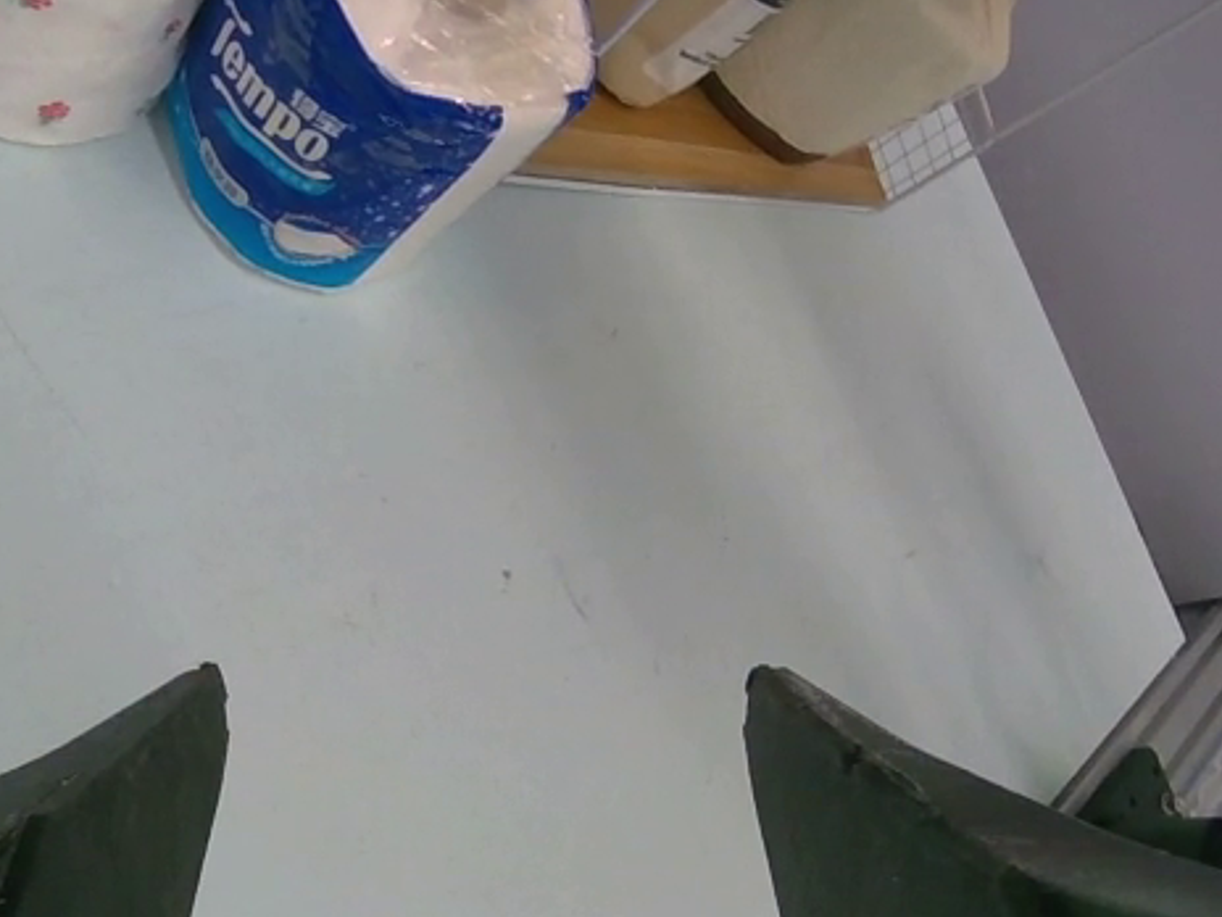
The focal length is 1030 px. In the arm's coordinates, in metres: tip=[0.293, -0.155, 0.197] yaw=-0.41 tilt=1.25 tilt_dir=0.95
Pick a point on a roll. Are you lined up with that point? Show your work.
Roll: at (370, 69)
Going straight down, the gripper lands at: (141, 794)
Error right in the image ≈ 0.013 m
Error up in the image ≈ 0.182 m
Image right, in the arm's axes = (cos(yaw), sin(yaw)) = (cos(-0.41), sin(-0.41)) = (0.917, -0.399)
Image up, in the arm's axes = (-sin(yaw), cos(yaw)) = (0.399, 0.917)
Move = error right × image right + error up × image up = 0.013 × (0.917, -0.399) + 0.182 × (0.399, 0.917) = (0.085, 0.162) m
New position = tip + move = (0.293, -0.155) + (0.085, 0.162) = (0.378, 0.007) m
Length of the move = √(0.085² + 0.162²) = 0.183 m
Lined up (within 0.02 m)? 0.183 ≥ 0.02, so no
